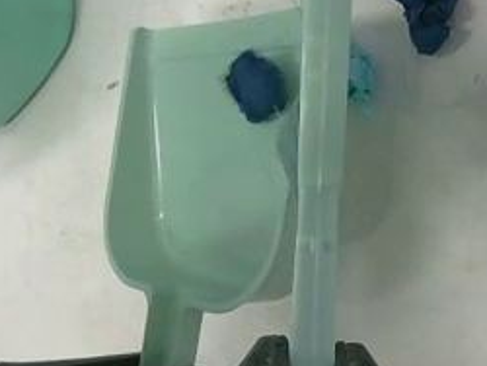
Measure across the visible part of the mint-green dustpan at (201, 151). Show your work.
True size: about 16.3 cm
Opposite edges: (186, 364), (211, 24)
Size in pixels = sqrt((211 - 186)^2 + (364 - 24)^2) = 341 px
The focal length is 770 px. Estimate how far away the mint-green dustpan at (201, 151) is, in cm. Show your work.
Distance from the camera = focal length * true size / size in pixels = 770 * 16.3 / 341 = 36.8 cm
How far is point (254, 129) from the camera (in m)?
0.357
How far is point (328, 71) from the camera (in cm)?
15.2
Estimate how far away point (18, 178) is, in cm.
57.7
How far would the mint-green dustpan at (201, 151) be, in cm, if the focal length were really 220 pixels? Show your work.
Distance from the camera = focal length * true size / size in pixels = 220 * 16.3 / 341 = 10.5 cm
